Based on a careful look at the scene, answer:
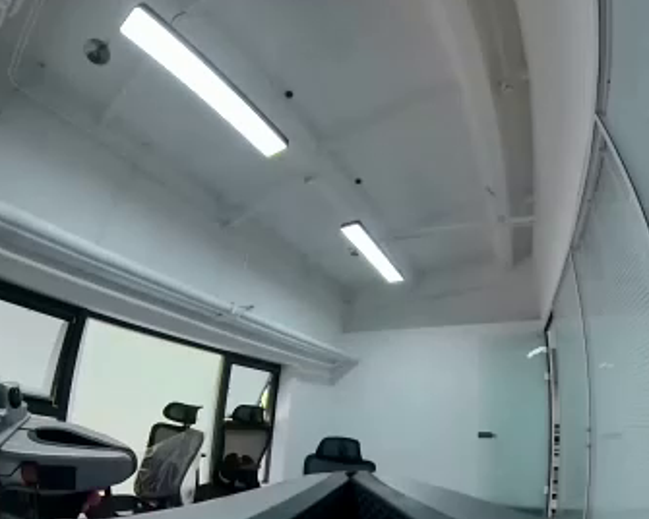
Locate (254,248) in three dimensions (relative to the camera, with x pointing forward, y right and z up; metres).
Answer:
(3.759, -0.886, 0.150)

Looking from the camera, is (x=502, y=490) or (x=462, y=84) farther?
(x=502, y=490)

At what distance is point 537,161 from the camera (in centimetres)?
240.0

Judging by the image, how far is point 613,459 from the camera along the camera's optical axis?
74.6 centimetres

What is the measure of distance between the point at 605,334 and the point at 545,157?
64.04 inches

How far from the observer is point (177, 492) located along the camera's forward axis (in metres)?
1.343

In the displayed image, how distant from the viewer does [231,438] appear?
2227mm

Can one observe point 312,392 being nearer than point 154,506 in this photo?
No

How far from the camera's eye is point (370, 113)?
2.504 metres

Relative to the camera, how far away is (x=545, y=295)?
2.878m

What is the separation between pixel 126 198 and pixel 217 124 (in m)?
1.070

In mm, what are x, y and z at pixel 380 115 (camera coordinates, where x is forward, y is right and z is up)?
(2516, 463, 1276)

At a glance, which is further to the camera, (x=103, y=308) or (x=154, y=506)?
(x=103, y=308)

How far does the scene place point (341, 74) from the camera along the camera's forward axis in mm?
2239

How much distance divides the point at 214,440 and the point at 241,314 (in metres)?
1.635

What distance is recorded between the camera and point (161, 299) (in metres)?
2.345

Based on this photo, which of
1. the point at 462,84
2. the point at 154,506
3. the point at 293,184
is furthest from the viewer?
the point at 293,184

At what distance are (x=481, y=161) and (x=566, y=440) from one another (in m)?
2.667

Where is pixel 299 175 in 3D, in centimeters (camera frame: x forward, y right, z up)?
(307.2, -26.0, 86.9)

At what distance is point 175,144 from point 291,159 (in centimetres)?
115.4

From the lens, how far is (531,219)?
2.542 m

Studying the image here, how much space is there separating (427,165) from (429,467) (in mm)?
3792

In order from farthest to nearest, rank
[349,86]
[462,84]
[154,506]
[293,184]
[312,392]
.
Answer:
1. [312,392]
2. [293,184]
3. [349,86]
4. [462,84]
5. [154,506]
